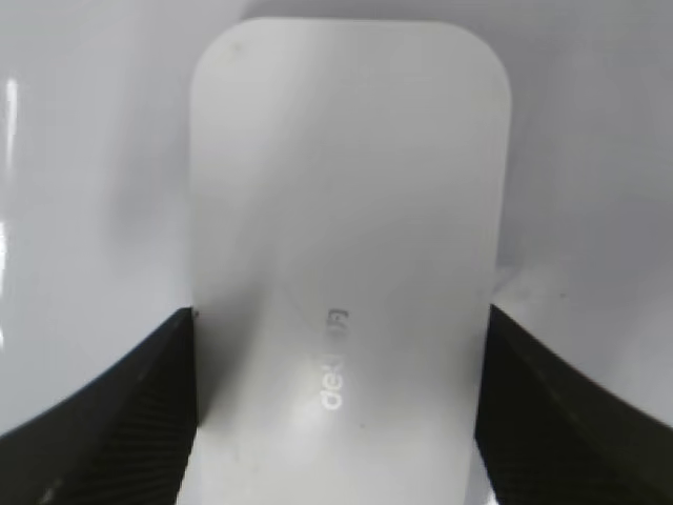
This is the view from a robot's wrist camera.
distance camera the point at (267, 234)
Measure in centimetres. 10.5 cm.
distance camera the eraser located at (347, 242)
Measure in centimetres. 10.4 cm.
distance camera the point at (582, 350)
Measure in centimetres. 13.7 cm.
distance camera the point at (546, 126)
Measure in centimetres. 12.3 cm.
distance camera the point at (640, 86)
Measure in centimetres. 12.0 cm.
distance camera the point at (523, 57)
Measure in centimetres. 12.0 cm.
